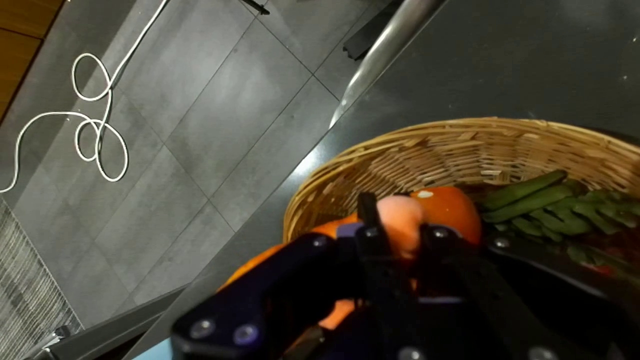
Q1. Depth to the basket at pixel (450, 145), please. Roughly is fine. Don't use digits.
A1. One hundred eighty-six millimetres.

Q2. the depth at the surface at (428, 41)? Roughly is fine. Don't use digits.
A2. Two hundred forty-one millimetres.

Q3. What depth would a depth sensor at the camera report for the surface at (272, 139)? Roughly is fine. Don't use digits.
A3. One thousand two hundred seventy-nine millimetres.

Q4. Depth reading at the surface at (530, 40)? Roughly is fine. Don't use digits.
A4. Two hundred seventeen millimetres.

